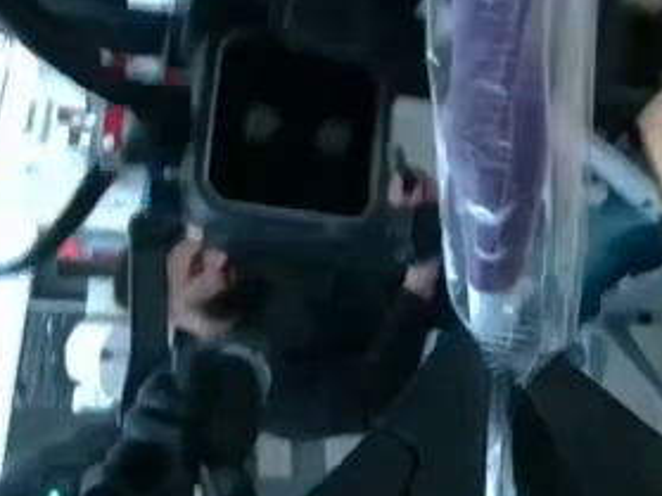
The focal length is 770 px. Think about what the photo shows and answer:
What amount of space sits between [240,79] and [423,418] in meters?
0.12

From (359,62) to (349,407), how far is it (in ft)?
4.21

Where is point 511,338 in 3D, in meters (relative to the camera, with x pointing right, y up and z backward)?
(0.022, -0.011, -0.091)

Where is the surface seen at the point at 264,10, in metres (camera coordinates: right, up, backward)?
(-0.014, 0.053, -0.174)

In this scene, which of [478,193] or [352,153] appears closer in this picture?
[478,193]

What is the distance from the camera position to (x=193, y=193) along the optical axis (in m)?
0.18

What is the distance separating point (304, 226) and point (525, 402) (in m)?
0.11

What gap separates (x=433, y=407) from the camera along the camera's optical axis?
7.9 centimetres

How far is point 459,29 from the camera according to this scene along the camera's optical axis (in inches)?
3.13

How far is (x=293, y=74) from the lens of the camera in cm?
18.1

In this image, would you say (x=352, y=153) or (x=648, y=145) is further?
(x=648, y=145)

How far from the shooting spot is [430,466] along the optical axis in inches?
2.64

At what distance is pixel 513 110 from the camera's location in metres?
0.08

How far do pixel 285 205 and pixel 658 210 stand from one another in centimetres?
59.2

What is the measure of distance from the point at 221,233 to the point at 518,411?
0.364 ft

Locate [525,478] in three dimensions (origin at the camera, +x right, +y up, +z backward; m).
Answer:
(0.022, -0.025, -0.083)

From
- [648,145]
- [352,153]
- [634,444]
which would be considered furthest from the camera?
[648,145]

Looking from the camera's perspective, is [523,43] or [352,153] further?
[352,153]

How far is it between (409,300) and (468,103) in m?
1.38

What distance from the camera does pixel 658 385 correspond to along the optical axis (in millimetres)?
1750

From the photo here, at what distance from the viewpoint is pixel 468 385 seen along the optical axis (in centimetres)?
8.4

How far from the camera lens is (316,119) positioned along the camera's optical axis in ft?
0.61

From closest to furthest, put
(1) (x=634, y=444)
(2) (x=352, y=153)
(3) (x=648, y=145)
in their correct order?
(1) (x=634, y=444)
(2) (x=352, y=153)
(3) (x=648, y=145)
